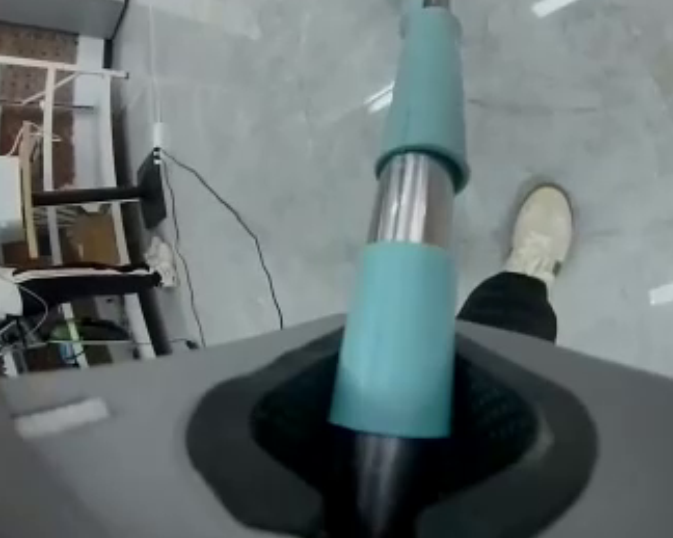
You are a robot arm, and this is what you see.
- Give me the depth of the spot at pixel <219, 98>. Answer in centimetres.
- It's about 105.1 centimetres away.
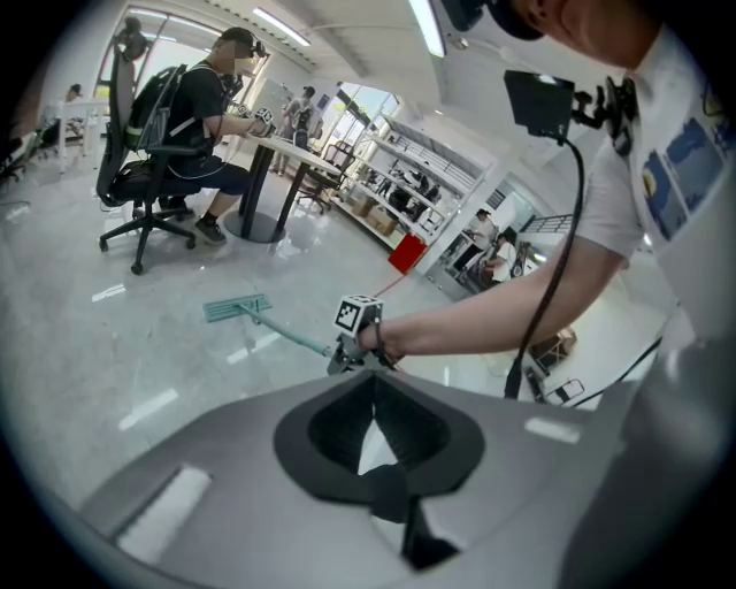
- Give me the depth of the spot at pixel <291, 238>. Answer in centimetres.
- It's about 141.5 centimetres away.
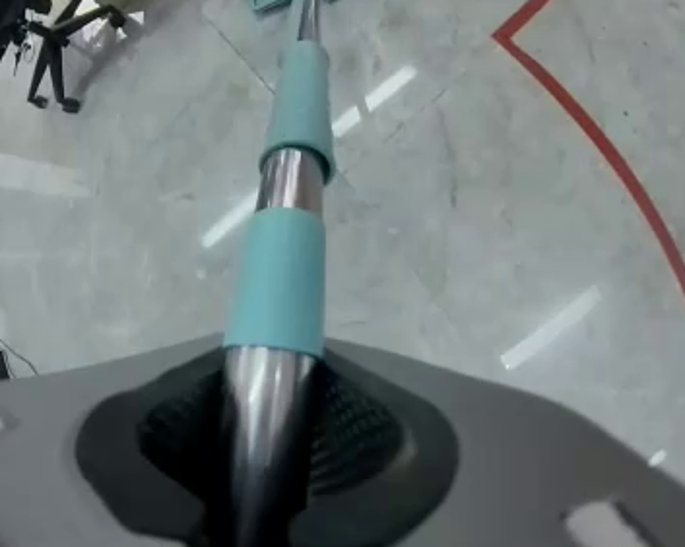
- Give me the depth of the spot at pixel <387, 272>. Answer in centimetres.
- It's about 48.7 centimetres away.
